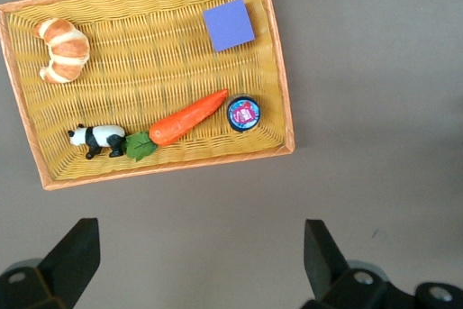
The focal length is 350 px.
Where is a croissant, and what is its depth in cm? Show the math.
Location: (68, 43)
Edges: (58, 19), (67, 81)
Apparent span = √((67 - 58)² + (81 - 19)²) = 63 px
True span ≈ 9.3 cm
Depth = focal length × true span / apparent span = 350 × 9.3 / 63 = 51.7 cm
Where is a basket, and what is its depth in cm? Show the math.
Location: (153, 63)
Edges: (16, 99), (281, 55)
Apparent span = √((281 - 16)² + (99 - 55)²) = 269 px
True span ≈ 39.5 cm
Depth = focal length × true span / apparent span = 350 × 39.5 / 269 = 51.4 cm
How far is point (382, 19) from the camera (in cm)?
56.3
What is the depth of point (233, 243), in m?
0.618
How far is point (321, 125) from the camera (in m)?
0.589
